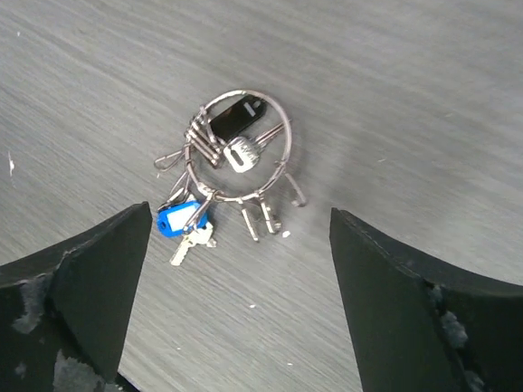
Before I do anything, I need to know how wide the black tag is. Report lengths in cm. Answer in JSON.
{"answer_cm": 1.9}
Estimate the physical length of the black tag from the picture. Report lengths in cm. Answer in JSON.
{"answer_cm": 4.4}
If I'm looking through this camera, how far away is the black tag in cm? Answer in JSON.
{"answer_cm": 25.9}
